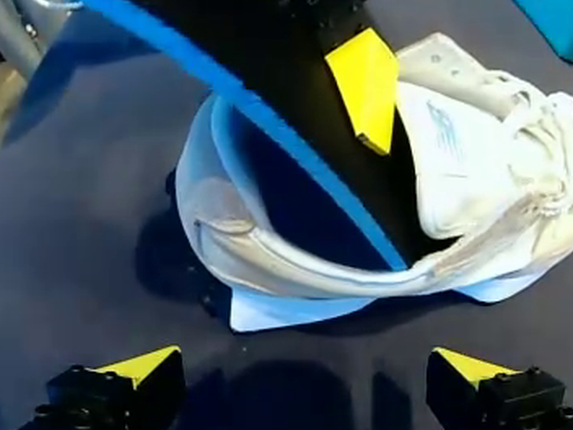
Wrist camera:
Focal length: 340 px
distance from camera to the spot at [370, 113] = 4.1 inches
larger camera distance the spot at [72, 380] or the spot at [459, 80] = The spot at [459, 80]
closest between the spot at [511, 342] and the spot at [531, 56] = The spot at [511, 342]
